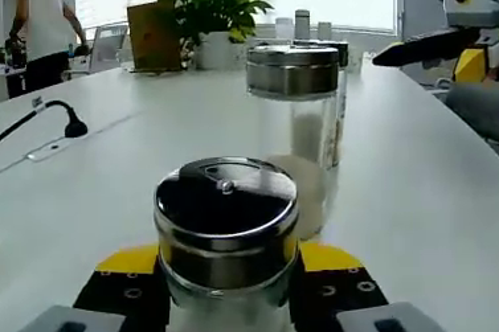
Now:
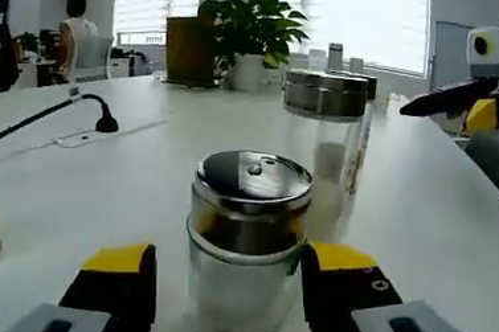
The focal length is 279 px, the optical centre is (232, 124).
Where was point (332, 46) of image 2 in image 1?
[299, 13]
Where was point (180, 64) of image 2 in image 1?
[146, 51]
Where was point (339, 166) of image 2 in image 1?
[317, 144]
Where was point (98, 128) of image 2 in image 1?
[67, 135]
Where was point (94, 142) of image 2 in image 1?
[65, 149]
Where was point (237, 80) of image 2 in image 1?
[204, 59]
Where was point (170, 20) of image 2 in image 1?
[130, 9]
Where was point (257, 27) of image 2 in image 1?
[219, 3]
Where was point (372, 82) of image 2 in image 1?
[343, 49]
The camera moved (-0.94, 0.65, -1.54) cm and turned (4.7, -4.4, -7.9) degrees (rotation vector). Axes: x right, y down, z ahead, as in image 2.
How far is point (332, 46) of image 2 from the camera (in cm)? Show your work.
Same point in image 1: (299, 13)
Lens distortion: too large to triangulate
Estimated depth ≈ 109.2 cm
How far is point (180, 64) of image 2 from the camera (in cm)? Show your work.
Same point in image 1: (146, 51)
Lens distortion: small
Corrected for the turn = (146, 51) rotated by (-4.7, 4.4, 7.9) degrees = (179, 67)
Parallax in y = 67 - 64 = 3 px, too small to triangulate
Estimated depth ≈ 97.7 cm
